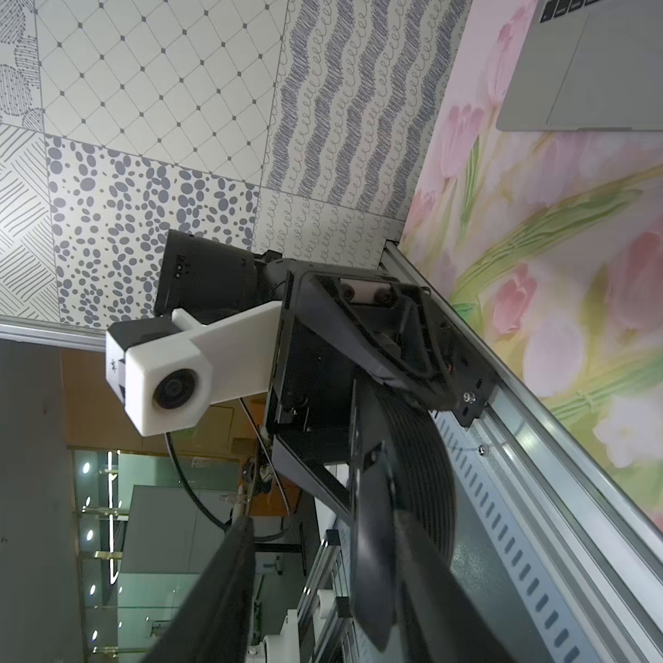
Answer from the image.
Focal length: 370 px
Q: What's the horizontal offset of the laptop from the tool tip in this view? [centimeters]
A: Just about 22.7 centimeters to the right.
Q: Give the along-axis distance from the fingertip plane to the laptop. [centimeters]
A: It's 27.4 centimeters.
